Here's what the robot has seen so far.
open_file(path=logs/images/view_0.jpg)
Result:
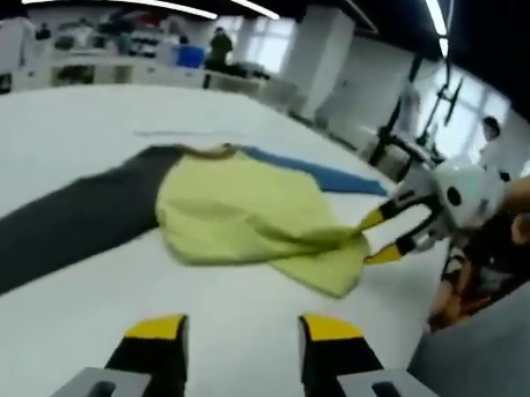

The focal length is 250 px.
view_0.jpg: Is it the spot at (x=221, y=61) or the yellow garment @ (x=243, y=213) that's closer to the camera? Comparing the spot at (x=221, y=61) and the yellow garment @ (x=243, y=213), the smaller distance from the camera belongs to the yellow garment @ (x=243, y=213).
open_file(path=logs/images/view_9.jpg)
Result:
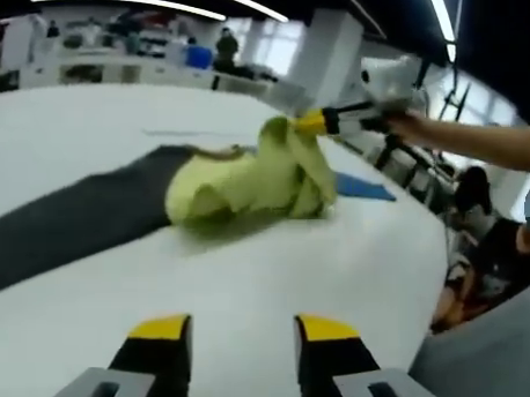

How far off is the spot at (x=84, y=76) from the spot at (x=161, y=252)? Measured point to point, the spot at (x=161, y=252) and the spot at (x=84, y=76) are 480.5 centimetres apart.
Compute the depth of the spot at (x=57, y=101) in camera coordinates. The spot at (x=57, y=101) appears at a camera distance of 48.3 centimetres.
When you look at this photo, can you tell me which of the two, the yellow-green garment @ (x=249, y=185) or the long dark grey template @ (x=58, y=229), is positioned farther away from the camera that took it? Of the yellow-green garment @ (x=249, y=185) and the long dark grey template @ (x=58, y=229), the one with the larger depth is the yellow-green garment.
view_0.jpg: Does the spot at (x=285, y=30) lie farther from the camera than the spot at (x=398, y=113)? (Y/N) Y
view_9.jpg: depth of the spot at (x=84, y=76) Relative to the camera, the spot at (x=84, y=76) sits at a depth of 311.9 centimetres.
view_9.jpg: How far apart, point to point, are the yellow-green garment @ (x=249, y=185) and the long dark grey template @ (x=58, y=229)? The estimated distance from the long dark grey template @ (x=58, y=229) to the yellow-green garment @ (x=249, y=185) is 22.6 centimetres.
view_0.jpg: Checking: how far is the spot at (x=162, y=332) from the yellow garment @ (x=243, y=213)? The 3D distance between the spot at (x=162, y=332) and the yellow garment @ (x=243, y=213) comes to 21.2 centimetres.
